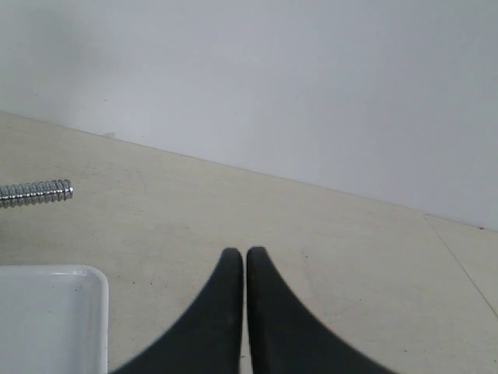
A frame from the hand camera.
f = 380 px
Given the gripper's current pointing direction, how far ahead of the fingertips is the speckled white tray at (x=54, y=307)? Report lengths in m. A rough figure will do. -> Roughly 0.18 m
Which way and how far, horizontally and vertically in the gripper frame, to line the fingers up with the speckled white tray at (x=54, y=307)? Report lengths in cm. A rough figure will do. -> Left by 17 cm, down by 16 cm
